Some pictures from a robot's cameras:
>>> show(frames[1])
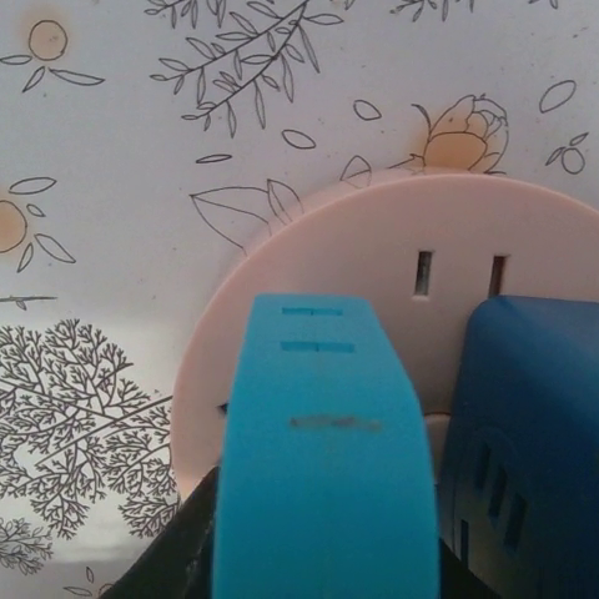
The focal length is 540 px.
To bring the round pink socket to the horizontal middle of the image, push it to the left.
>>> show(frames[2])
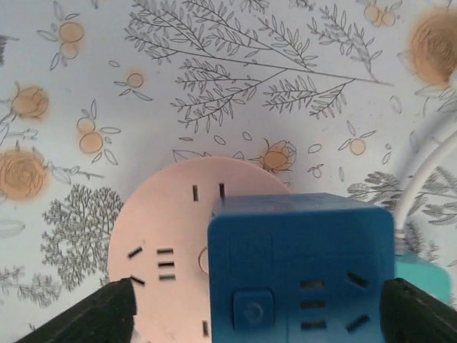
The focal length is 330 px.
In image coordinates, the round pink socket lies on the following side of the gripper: left.
